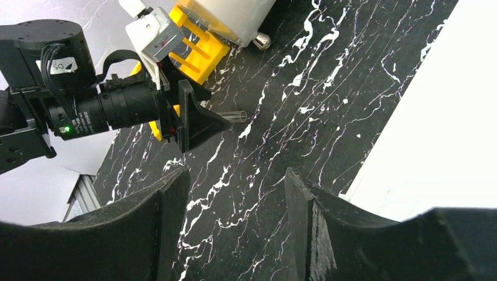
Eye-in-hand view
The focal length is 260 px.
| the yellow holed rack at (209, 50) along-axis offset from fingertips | 0.358 m |
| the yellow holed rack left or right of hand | left |
